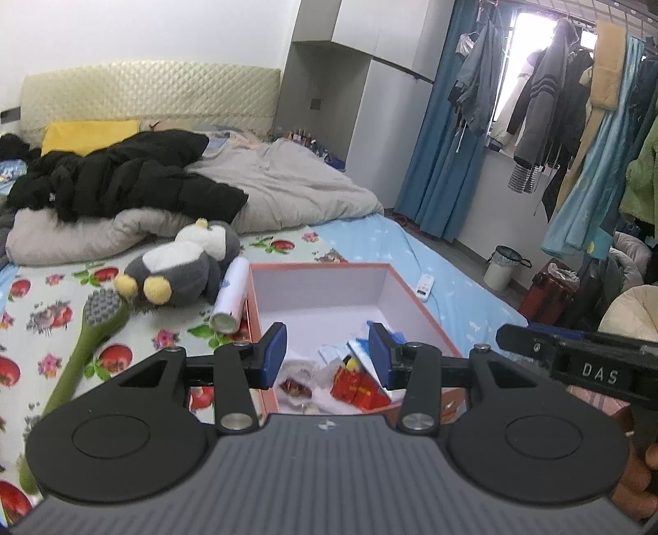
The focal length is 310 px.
Prompt: Estimate the real-world distance between the spot at (453, 315) and the spot at (368, 384). In feet, please. Number only.
Response: 1.3

Prompt: Calculate the distance from the spot at (503, 154) to the spot at (447, 256). In feet, please. Number only.
Response: 3.1

Prompt: What's the camera depth reading for the spot at (503, 154) (feet)? Number only.
Response: 6.7

Prompt: Work out which of the spot at (447, 256) and the spot at (460, 345) is closer to the camera.
Response: spot at (460, 345)

Prompt: How long would a straight line from the spot at (474, 196) to the spot at (515, 113) be (feet)? Number only.
Response: 3.5

Prompt: Can you tell how far the spot at (515, 113) is from the camera (feet)? Number only.
Response: 4.4

Prompt: Tell me how far into the scene the spot at (368, 384) sits, measured from the camera. In feet, please. Number only.
Response: 1.5

